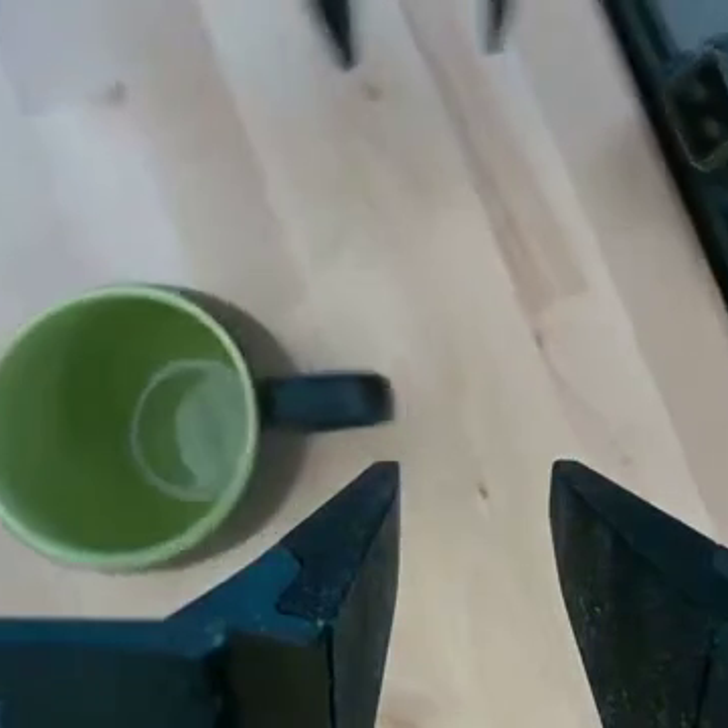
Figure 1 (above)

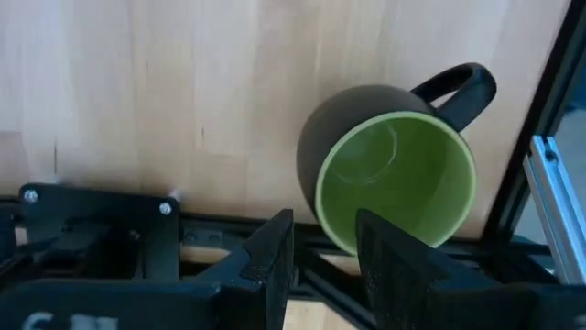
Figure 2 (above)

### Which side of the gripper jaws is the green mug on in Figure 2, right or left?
Right.

